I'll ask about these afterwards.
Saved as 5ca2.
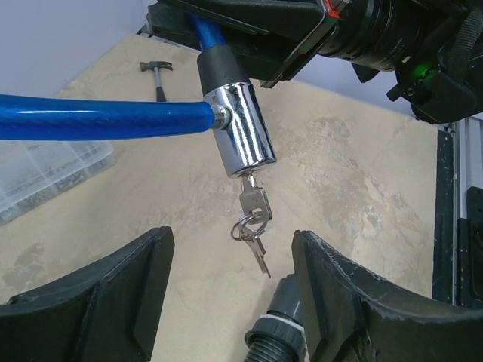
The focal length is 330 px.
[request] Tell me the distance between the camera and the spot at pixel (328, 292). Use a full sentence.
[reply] The depth of the spot at pixel (328, 292) is 9.0 centimeters.
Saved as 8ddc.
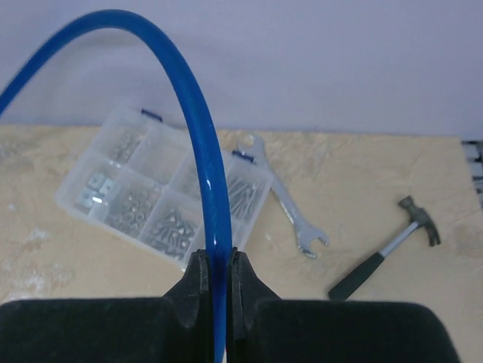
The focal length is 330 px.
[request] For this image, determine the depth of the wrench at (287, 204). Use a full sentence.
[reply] Along the camera's viewing axis, the wrench at (287, 204) is 40.0 centimeters out.
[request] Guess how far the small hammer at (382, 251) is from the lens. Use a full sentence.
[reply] The small hammer at (382, 251) appears at a camera distance of 39.0 centimeters.
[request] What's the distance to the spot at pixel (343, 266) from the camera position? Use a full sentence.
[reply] The distance between the lens and the spot at pixel (343, 266) is 38.5 centimeters.
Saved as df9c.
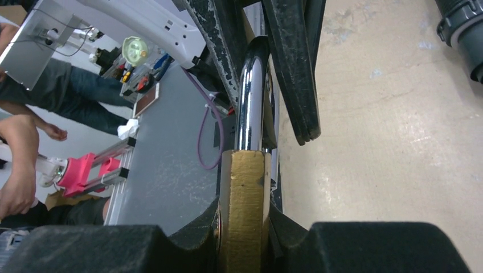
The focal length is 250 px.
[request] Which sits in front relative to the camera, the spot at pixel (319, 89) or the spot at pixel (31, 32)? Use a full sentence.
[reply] Of the spot at pixel (319, 89) and the spot at pixel (31, 32), the shallower in depth is the spot at pixel (319, 89).
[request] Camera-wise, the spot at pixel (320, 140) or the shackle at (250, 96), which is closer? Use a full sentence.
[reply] In the depth comparison of the spot at pixel (320, 140) and the shackle at (250, 96), the closer one is the shackle at (250, 96).
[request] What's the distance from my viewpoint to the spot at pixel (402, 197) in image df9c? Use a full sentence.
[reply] The spot at pixel (402, 197) in image df9c sits 29.4 centimeters from the camera.
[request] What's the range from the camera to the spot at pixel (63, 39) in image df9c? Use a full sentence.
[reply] The image puts the spot at pixel (63, 39) in image df9c at a depth of 105.4 centimeters.
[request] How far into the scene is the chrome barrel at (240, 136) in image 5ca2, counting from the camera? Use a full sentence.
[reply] The image puts the chrome barrel at (240, 136) in image 5ca2 at a depth of 14.5 centimeters.
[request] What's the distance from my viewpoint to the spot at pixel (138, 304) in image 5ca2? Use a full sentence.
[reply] The range from the camera to the spot at pixel (138, 304) in image 5ca2 is 10.4 centimeters.
